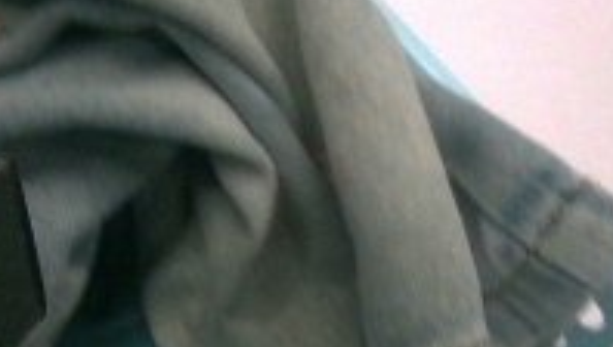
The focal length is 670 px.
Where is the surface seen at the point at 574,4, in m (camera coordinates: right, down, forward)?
(0.119, -0.074, 0.306)

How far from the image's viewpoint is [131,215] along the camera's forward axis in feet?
0.577

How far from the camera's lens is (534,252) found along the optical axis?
0.446 ft

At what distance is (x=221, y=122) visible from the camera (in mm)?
136

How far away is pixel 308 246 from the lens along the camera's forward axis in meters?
0.162

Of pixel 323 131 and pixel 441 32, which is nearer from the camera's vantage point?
pixel 323 131

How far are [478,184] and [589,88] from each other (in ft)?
0.544

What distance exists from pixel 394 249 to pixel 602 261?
0.043m

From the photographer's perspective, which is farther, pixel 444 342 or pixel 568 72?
pixel 568 72

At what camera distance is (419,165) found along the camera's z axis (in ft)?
0.423

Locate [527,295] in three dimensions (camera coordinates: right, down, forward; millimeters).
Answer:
(47, 26, 141)

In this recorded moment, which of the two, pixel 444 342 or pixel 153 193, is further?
pixel 153 193

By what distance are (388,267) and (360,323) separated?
3.0 centimetres

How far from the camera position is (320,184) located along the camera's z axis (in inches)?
5.83

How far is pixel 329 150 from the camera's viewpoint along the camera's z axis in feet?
0.454

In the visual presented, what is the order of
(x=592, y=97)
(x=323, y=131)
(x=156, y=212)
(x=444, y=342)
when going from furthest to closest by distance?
1. (x=592, y=97)
2. (x=156, y=212)
3. (x=323, y=131)
4. (x=444, y=342)

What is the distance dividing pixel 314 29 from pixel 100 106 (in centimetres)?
4.5

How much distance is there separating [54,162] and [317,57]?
0.056m

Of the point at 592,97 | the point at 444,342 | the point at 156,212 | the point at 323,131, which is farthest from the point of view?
the point at 592,97

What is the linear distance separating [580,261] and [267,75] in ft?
0.243

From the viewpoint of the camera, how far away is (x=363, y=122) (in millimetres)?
133

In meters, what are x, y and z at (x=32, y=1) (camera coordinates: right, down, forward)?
(-0.054, -0.033, 0.137)

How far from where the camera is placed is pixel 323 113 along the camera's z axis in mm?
138
